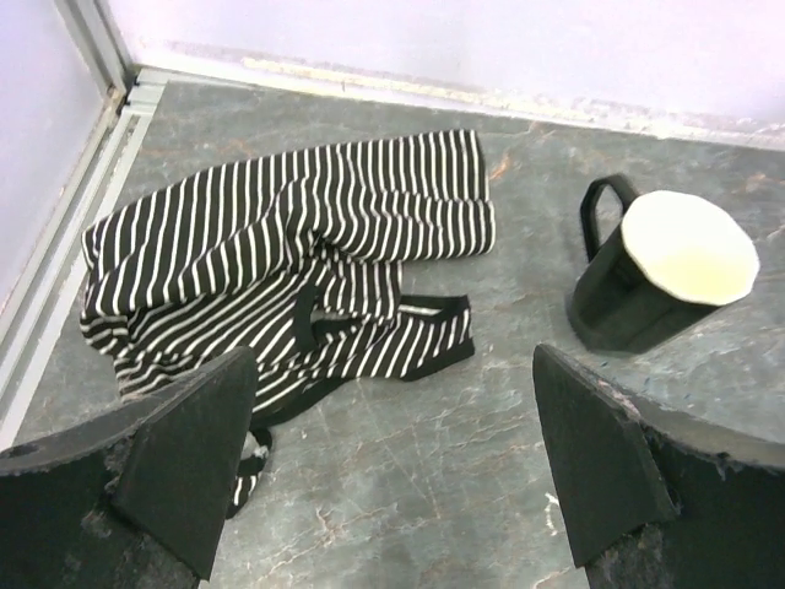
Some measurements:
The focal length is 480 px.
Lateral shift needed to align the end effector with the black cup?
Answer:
14.7 cm right.
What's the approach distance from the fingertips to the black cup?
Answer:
10.7 cm.
